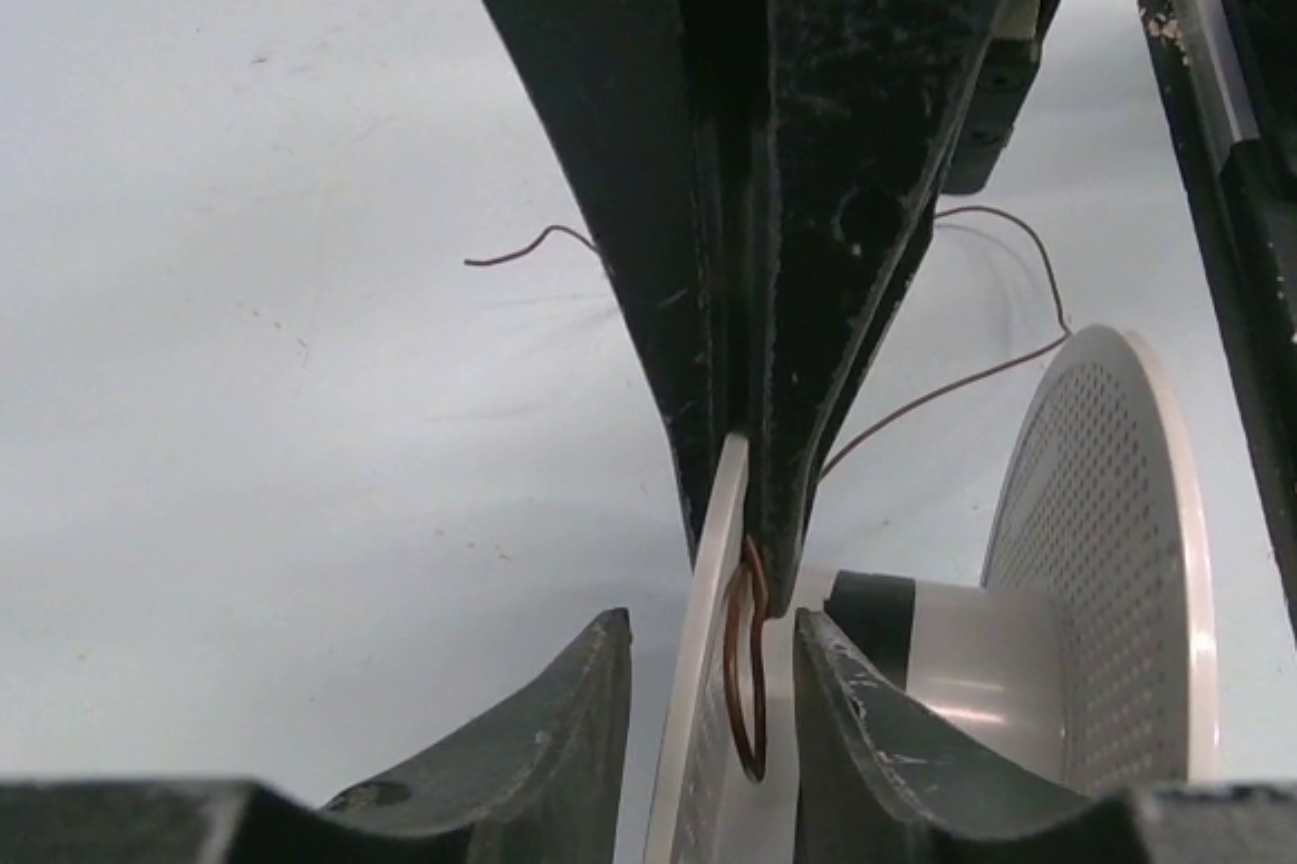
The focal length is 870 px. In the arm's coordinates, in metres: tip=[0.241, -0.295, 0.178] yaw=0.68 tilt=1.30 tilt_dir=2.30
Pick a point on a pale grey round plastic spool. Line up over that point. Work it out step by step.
Pale grey round plastic spool: at (1074, 664)
Spot straight below the gripper: (706, 620)
Gap right in the picture ~ 0.065 m
Gap up in the picture ~ -0.006 m
Picture right, in the arm's axes = (cos(yaw), sin(yaw)) = (cos(0.68), sin(0.68)) = (0.778, 0.629)
Picture up, in the arm's axes = (-sin(yaw), cos(yaw)) = (-0.629, 0.778)
Move = gap right * picture right + gap up * picture up = 0.065 * (0.778, 0.629) + (-0.006) * (-0.629, 0.778) = (0.054, 0.036) m
Goal = tip + move = (0.241, -0.295) + (0.054, 0.036) = (0.295, -0.259) m
Distance to move = sqrt(0.054**2 + 0.036**2) = 0.065 m
Lined up to begin with (within 0.02 m)? 0.065 >= 0.02, so no
